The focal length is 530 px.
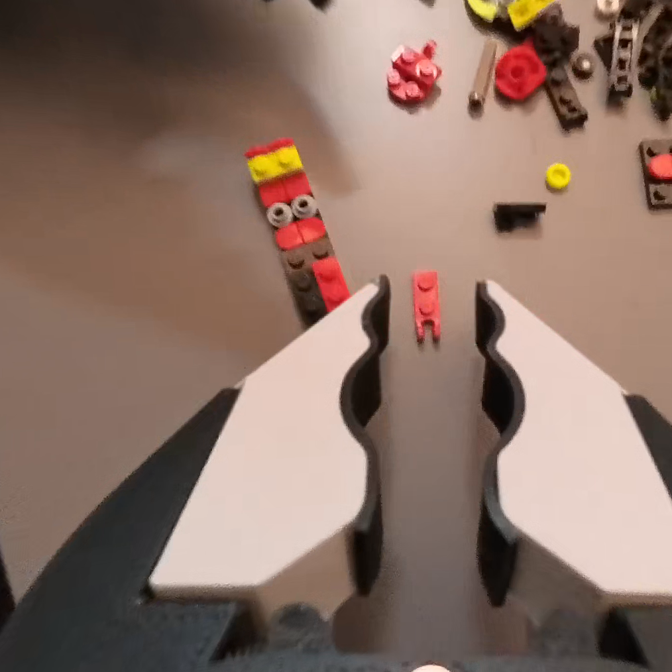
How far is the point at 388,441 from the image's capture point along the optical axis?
16.4 cm

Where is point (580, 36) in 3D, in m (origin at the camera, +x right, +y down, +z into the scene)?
(0.091, -0.111, 0.182)

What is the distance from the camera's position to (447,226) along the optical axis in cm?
17.5

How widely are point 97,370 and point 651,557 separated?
6.45 inches

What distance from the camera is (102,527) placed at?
77 mm

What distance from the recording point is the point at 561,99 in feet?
0.57

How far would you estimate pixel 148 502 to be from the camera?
0.08 metres

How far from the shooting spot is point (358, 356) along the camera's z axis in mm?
103

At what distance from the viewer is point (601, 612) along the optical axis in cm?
5.8

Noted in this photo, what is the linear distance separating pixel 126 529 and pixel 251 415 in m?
0.02

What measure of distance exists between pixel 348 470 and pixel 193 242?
127 millimetres

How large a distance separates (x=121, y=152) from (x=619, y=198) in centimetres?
17.0

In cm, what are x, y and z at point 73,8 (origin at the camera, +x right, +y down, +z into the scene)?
(-8.9, -11.7, 21.1)

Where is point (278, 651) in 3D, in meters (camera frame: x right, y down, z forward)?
(-0.005, 0.033, 0.059)

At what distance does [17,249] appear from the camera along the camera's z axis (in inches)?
7.62

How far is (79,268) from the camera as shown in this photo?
0.19m
